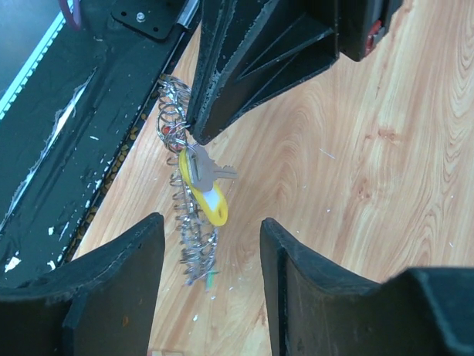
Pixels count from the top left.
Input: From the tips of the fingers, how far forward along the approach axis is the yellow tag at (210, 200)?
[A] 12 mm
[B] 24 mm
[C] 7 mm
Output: B
